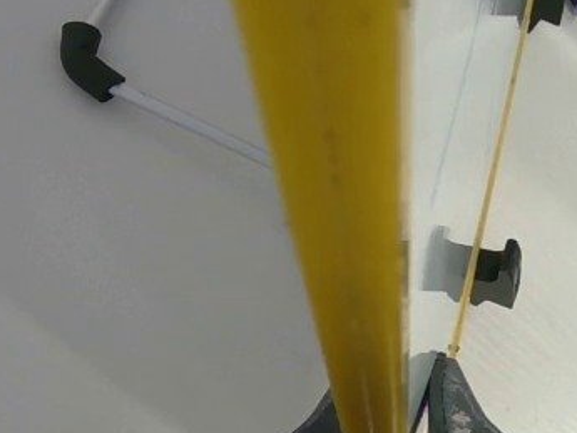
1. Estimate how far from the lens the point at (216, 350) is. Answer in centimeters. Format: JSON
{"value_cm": 22.5}
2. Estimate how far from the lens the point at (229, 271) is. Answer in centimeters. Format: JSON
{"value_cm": 23.7}
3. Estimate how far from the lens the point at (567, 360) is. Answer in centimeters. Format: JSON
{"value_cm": 28.3}
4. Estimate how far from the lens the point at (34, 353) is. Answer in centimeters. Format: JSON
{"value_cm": 20.5}
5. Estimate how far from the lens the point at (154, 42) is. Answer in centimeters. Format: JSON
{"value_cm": 25.5}
